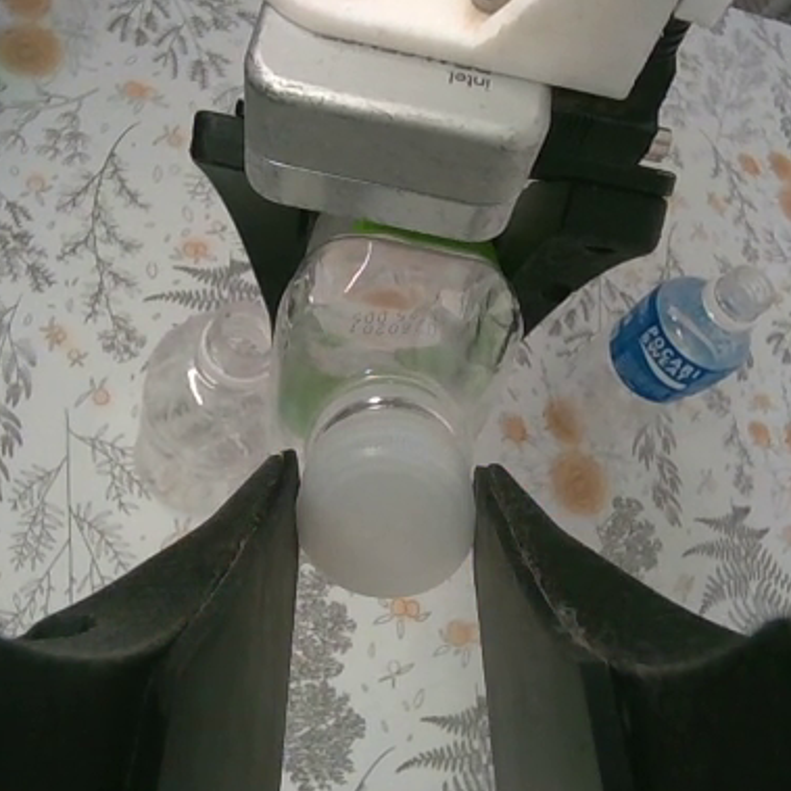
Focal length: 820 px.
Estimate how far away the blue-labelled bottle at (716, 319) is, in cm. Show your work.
Real size ~ 9.1 cm
Edge pixels: (617, 369), (774, 290)
Size in pixels = sqrt((774 - 617)**2 + (369 - 290)**2) = 176 px
Depth = focal length * real size / size in pixels = 820 * 9.1 / 176 = 42.4 cm
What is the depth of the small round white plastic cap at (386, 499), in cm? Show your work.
Real size ~ 3.7 cm
Edge pixels: (386, 408), (386, 597)
Size in pixels = 597 - 408 = 189 px
Depth = focal length * real size / size in pixels = 820 * 3.7 / 189 = 16.1 cm
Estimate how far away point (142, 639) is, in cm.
7.0
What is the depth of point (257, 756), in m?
0.100
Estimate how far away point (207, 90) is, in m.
0.539
